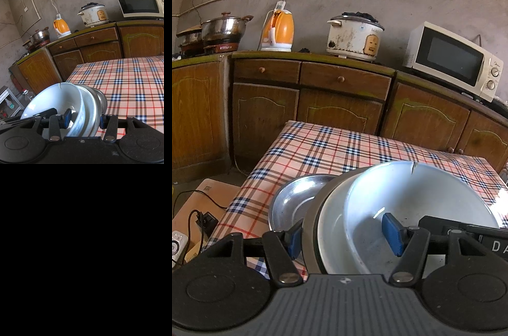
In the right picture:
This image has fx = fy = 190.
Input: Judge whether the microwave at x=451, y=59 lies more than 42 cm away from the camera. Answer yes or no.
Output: yes
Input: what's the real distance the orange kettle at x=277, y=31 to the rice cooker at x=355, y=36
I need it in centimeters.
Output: roughly 36.7 cm
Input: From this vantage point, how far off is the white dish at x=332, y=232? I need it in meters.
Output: roughly 0.102 m
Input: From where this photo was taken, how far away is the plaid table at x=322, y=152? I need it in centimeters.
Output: roughly 52.0 cm
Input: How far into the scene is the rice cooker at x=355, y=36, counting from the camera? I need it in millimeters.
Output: roughly 732 mm
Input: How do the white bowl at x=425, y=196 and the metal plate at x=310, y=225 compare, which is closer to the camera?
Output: the metal plate
